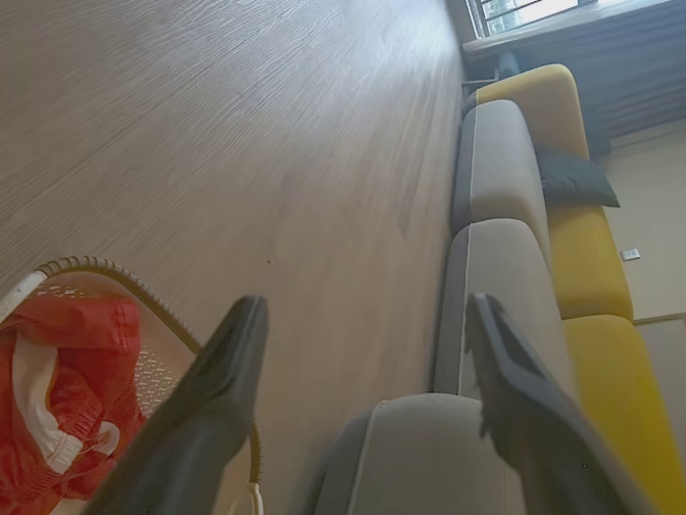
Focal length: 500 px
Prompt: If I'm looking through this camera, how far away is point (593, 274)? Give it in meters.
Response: About 2.175 m.

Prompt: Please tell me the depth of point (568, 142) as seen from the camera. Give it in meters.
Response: Depth: 2.847 m.

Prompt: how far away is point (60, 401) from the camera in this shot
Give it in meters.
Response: Roughly 0.395 m.

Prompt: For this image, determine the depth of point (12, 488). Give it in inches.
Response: 13.9 in.

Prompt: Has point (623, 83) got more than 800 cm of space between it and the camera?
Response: No

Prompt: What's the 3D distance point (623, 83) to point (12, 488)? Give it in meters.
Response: The distance is about 4.016 m.

